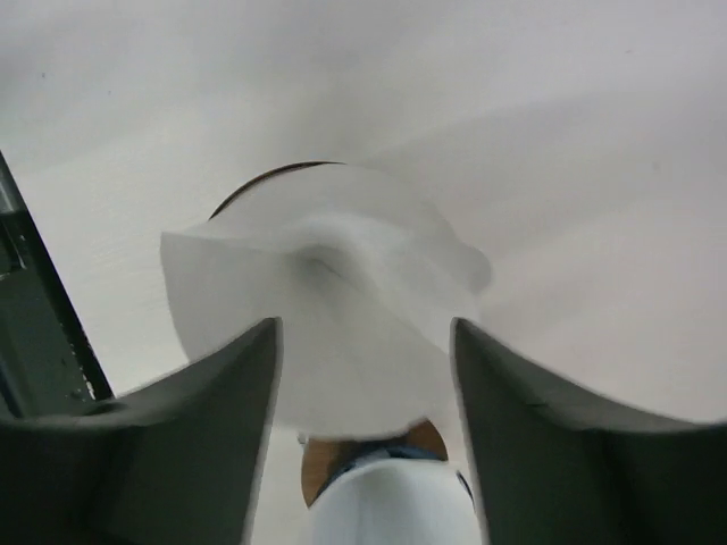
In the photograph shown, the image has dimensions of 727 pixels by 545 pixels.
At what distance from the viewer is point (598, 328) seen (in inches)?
16.69

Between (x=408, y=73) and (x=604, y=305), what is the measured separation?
281mm

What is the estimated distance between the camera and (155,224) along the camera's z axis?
0.349m

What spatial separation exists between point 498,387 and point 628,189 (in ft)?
1.273

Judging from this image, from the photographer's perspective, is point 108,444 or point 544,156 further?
point 544,156

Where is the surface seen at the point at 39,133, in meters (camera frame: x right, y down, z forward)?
(-0.246, -0.106, 0.327)

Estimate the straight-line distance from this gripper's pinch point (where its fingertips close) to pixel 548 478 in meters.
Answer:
0.084

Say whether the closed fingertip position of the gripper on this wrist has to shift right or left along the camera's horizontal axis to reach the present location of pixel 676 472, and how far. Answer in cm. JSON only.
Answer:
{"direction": "right", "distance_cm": 3.5}

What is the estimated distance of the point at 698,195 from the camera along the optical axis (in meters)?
0.421

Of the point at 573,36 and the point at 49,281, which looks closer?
the point at 49,281

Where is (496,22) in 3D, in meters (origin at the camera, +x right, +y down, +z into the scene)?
(0.107, -0.212, 0.368)

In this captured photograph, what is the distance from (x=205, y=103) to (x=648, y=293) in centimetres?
43.4

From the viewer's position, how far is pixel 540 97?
15.05 inches

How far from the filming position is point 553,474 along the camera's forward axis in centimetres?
7.1

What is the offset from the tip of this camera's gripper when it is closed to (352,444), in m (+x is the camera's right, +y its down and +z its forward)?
(-0.009, 0.092, 0.136)

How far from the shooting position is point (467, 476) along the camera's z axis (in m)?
0.426

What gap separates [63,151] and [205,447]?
13.42 inches

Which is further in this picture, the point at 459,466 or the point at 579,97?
the point at 459,466

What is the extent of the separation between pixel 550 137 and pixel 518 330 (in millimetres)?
175

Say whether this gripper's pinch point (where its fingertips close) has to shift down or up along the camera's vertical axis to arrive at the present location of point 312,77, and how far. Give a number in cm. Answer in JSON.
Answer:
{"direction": "up", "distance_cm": 17.4}

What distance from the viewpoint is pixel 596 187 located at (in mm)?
403

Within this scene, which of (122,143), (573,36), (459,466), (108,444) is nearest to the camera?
(108,444)

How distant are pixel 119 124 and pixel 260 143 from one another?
10.6 centimetres

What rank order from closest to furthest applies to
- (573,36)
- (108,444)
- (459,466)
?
(108,444) < (573,36) < (459,466)

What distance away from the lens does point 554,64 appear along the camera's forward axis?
38.0 cm

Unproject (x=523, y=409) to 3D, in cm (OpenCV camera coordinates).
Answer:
(2.9, 2.6, 8.4)

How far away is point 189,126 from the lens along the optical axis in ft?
1.123
